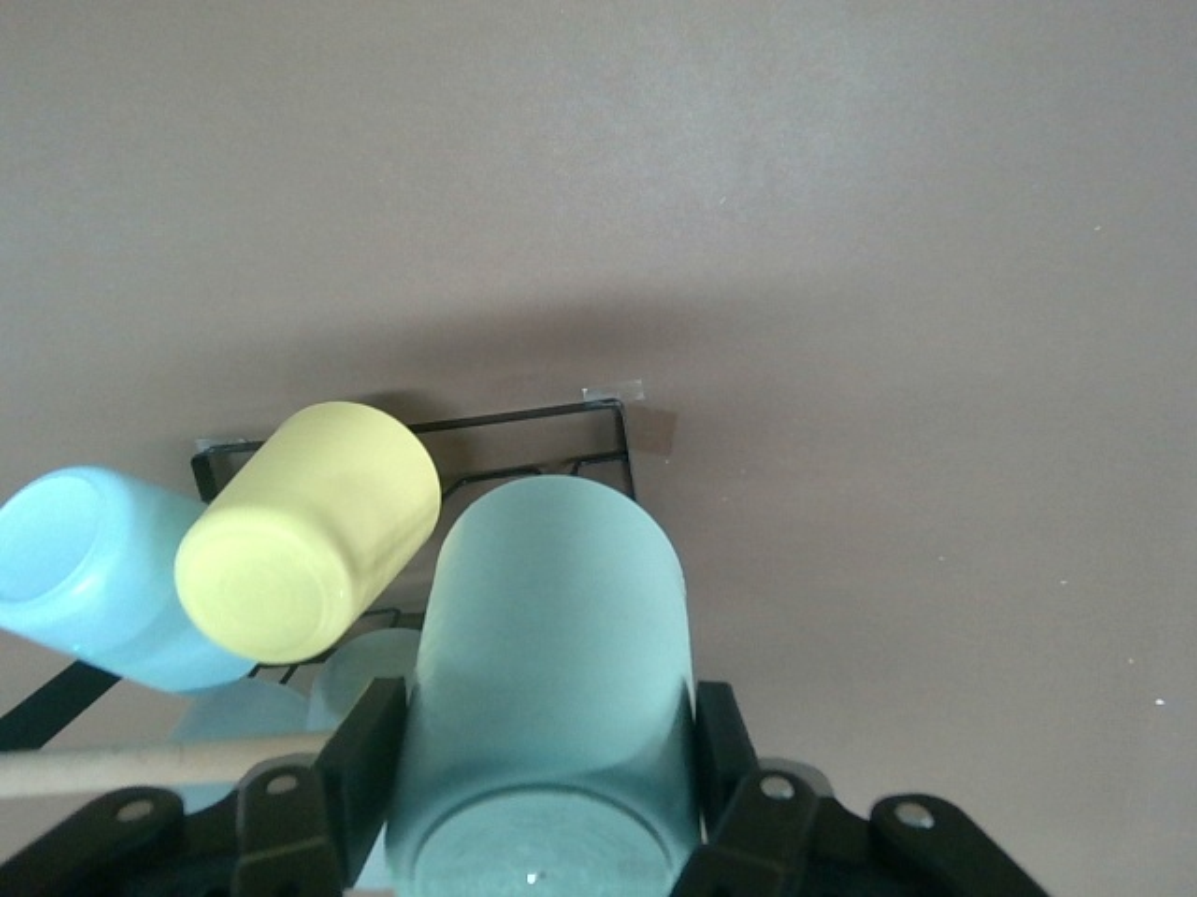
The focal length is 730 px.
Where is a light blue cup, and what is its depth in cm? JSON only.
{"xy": [547, 767], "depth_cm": 11.8}
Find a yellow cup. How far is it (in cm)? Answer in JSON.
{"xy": [333, 503], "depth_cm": 23.7}
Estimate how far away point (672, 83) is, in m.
0.322
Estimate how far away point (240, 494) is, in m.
0.232
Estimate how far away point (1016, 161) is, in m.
0.325
